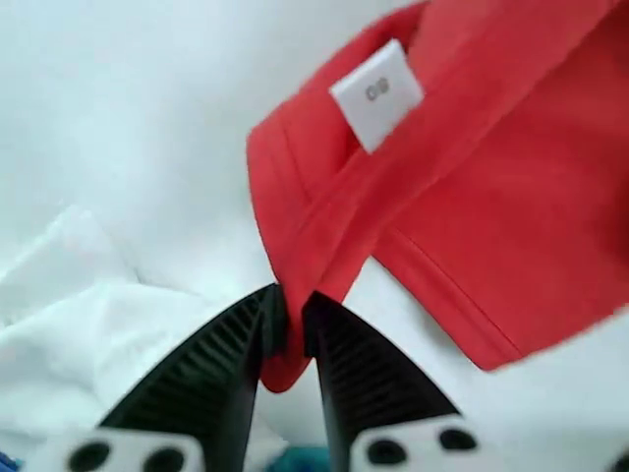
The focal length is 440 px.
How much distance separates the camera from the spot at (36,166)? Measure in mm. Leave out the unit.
216
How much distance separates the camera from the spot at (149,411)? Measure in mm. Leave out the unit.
83
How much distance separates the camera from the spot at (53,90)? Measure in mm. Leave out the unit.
202
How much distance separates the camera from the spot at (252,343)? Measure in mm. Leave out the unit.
108
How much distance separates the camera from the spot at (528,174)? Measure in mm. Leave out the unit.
188
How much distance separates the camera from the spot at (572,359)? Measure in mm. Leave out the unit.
226
